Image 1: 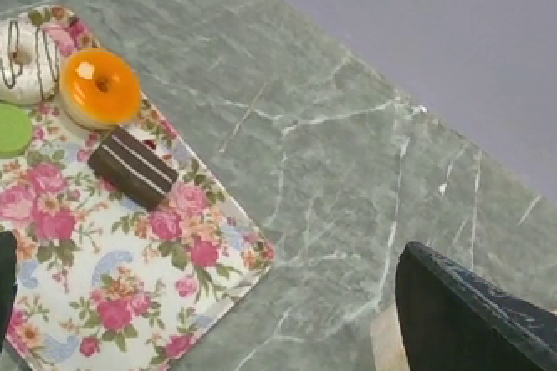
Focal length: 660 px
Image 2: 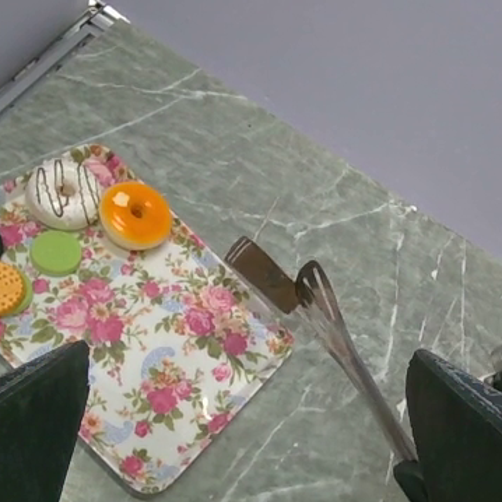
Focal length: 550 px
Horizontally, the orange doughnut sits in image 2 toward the left.
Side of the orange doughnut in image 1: left.
